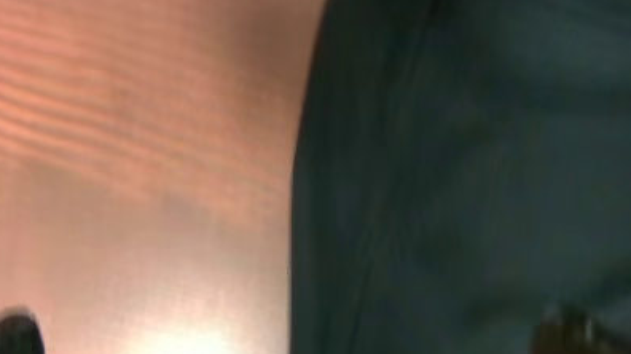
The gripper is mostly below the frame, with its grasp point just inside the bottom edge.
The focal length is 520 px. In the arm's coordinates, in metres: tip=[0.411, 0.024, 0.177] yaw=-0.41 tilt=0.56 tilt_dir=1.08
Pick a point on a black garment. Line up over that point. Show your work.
Black garment: at (545, 160)
Where the gripper would land: (270, 251)
Offset right in the image ~ 0.155 m
Offset up in the image ~ 0.052 m
Image right, in the arm's axes = (cos(yaw), sin(yaw)) = (cos(-0.41), sin(-0.41)) = (0.917, -0.399)
Image up, in the arm's axes = (-sin(yaw), cos(yaw)) = (0.399, 0.917)
Move = offset right * image right + offset up * image up = 0.155 * (0.917, -0.399) + 0.052 * (0.399, 0.917) = (0.163, -0.014) m
Goal = tip + move = (0.411, 0.024) + (0.163, -0.014) = (0.574, 0.010) m
Length of the move = sqrt(0.163**2 + (-0.014)**2) = 0.164 m
Lined up before moving (within 0.02 m)? 0.164 >= 0.02, so no
